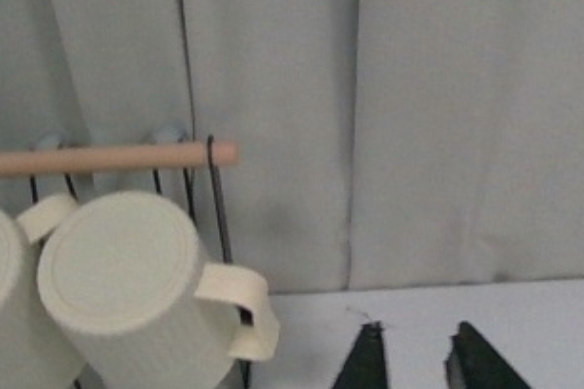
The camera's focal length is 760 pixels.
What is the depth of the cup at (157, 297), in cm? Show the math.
True size ≈ 7.1 cm
Edges: (84, 355), (207, 258)
Apparent size = sqrt((207 - 84)^2 + (355 - 258)^2) = 157 px
Distance from the camera = focal length * true size / apparent size = 760 * 7.1 / 157 = 34.4 cm
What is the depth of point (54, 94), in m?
0.44
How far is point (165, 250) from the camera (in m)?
0.35
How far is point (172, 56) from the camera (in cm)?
42.5
